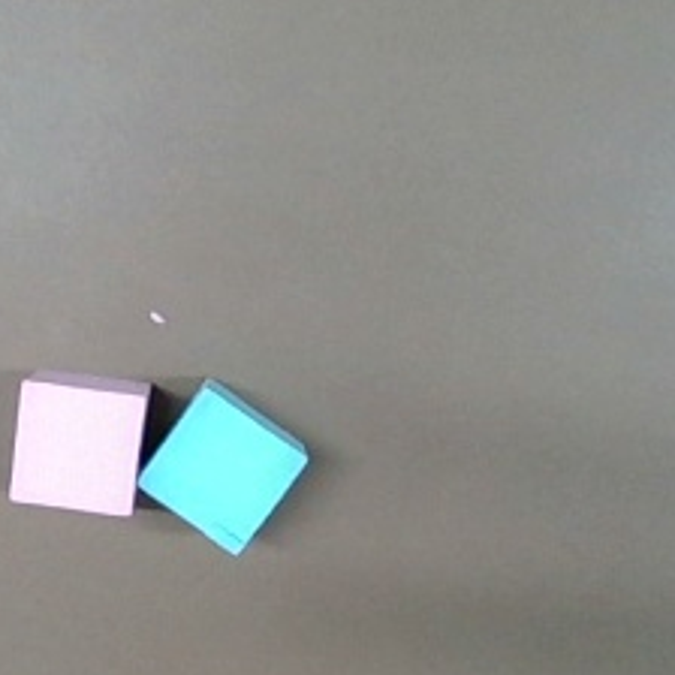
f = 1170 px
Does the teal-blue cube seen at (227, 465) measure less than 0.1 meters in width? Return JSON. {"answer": true}
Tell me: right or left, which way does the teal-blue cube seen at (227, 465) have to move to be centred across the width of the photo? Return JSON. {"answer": "right"}
